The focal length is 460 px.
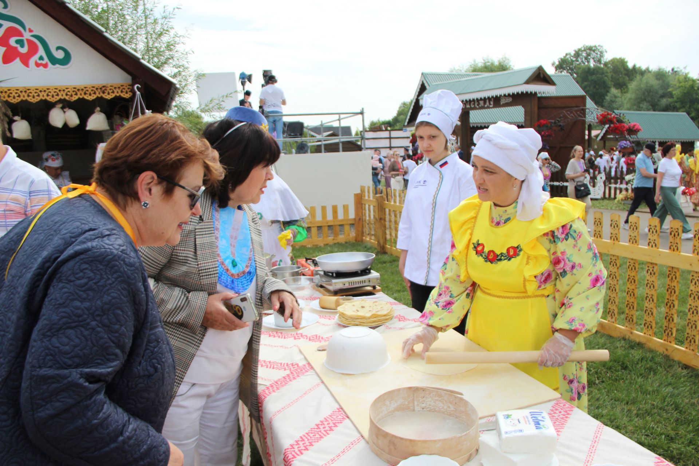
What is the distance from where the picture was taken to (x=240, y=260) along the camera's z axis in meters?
1.92

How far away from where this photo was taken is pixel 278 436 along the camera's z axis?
152 centimetres

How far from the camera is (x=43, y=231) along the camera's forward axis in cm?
91

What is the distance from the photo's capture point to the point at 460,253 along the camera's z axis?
2018 mm

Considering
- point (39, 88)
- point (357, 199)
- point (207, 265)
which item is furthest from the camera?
point (357, 199)

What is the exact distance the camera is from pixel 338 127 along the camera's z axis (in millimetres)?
12484

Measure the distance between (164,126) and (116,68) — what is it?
205 inches

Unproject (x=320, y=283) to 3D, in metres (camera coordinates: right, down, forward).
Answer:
(-0.20, 0.35, 3.20)

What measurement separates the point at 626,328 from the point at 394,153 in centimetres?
1414

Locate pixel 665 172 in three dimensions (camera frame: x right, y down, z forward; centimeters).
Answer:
(605, -115, 889)

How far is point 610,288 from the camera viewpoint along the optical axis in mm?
4477

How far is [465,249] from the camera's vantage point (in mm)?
2006

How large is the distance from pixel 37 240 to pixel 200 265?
832mm

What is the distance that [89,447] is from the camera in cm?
88

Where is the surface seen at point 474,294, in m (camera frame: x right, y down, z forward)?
(0.56, 0.28, 2.07)

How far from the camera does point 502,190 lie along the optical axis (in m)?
1.88

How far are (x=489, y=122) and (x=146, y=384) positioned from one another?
29.1m

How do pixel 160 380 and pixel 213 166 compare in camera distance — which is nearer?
pixel 160 380

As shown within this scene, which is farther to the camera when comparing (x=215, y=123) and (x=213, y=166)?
(x=215, y=123)

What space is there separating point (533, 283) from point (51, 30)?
225 inches

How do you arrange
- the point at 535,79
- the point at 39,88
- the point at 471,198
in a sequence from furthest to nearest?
the point at 535,79, the point at 39,88, the point at 471,198

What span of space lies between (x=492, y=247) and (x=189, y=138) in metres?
1.27

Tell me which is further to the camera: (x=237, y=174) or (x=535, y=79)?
(x=535, y=79)
